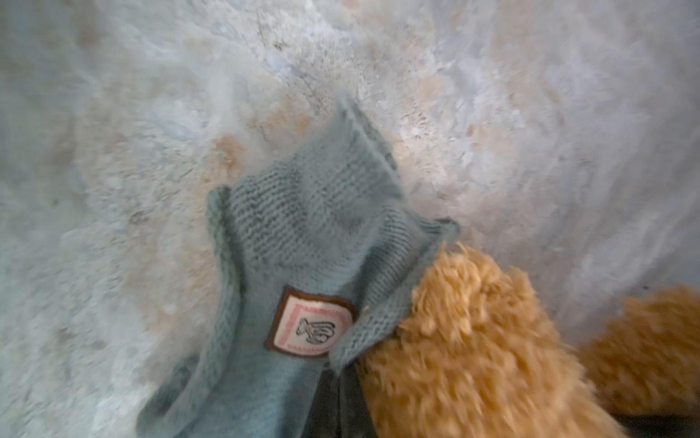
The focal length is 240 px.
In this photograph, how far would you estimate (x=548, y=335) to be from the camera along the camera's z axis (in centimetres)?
8.0

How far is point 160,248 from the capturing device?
10.9cm

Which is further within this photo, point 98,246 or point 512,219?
point 512,219

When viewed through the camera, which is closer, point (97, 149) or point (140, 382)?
point (97, 149)

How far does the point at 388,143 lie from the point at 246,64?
6.9 cm

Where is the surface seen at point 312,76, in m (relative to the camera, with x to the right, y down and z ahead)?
(-0.011, -0.064, 0.106)

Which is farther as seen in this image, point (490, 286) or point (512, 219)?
point (512, 219)

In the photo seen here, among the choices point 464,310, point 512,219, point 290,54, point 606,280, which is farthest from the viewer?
point 606,280

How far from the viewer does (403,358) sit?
0.08 m

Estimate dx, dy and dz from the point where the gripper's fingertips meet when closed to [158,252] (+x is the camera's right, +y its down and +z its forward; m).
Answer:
(-0.079, -0.043, 0.015)

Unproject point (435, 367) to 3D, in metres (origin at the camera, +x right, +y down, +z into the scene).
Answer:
(0.030, 0.038, 0.075)

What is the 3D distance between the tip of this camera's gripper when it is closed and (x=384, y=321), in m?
0.03

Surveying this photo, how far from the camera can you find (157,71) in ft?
0.31

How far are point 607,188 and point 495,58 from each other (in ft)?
0.35

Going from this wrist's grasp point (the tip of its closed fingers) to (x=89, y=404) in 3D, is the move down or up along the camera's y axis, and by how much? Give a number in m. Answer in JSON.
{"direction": "down", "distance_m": 0.026}

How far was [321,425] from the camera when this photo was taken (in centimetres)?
6.2

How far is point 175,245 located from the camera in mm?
109

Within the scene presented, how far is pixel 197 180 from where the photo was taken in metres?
0.11

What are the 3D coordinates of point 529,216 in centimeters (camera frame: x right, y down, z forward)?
(11.3, -0.9, 14.3)

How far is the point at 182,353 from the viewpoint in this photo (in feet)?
0.39

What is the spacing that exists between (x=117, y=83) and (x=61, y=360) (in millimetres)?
116

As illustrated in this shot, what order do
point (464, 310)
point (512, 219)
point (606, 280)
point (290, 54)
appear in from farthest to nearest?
point (606, 280) > point (512, 219) > point (290, 54) > point (464, 310)

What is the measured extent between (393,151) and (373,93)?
0.03m

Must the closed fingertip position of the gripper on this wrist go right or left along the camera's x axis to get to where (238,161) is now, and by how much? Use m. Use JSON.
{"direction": "left", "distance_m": 0.043}

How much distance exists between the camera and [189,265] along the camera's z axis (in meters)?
0.11

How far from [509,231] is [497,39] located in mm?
93
